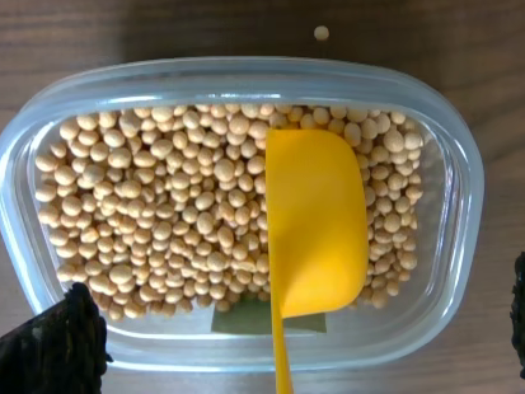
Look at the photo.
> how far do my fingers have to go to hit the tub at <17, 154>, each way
0.087 metres to the left, 0.020 metres up and 0.046 metres forward
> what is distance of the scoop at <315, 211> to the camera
Approximately 0.133 metres
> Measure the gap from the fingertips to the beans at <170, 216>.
Approximately 0.078 metres
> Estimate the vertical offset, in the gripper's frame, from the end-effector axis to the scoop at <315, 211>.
0.002 metres up
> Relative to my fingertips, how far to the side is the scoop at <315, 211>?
0.007 metres to the right
